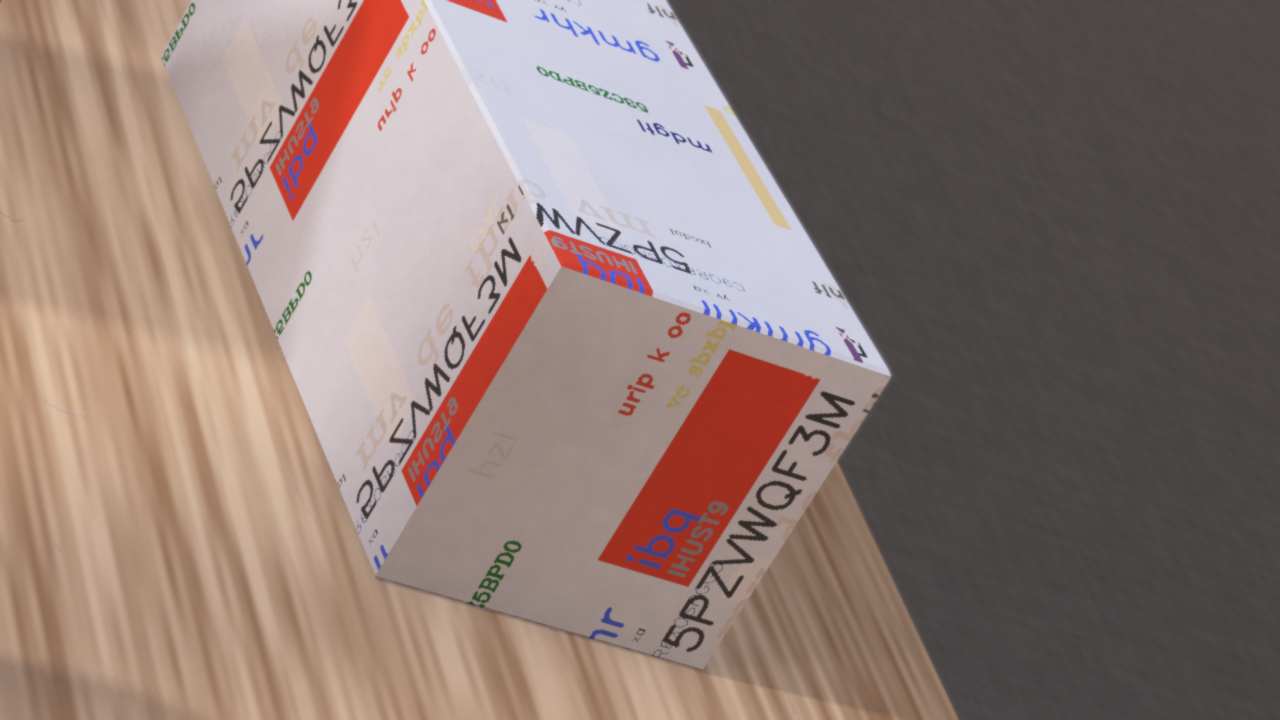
Relative to the camera, is pixel (753,130) farther off than the box at (531,299)?
Answer:
Yes.
If I'm looking through this camera, how far away is pixel (1156,26)? Use a full sentence.
Answer:
In camera coordinates, pixel (1156,26) has a depth of 155.7 inches.
Which is farther from the spot the photo was taken from, pixel (755,136) or pixel (436,411)? Use a full sentence.
Answer:
Of pixel (755,136) and pixel (436,411), the one sitting further away is pixel (755,136).
I want to know how far pixel (660,205) is from the camera. Use a full sentence.
Answer:
In camera coordinates, pixel (660,205) has a depth of 32.3 inches.
Between the box at (531,299) and pixel (740,719), how far is it? Use a full sentence.
Answer:
Between pixel (740,719) and the box at (531,299), the distance is 3.9 inches.
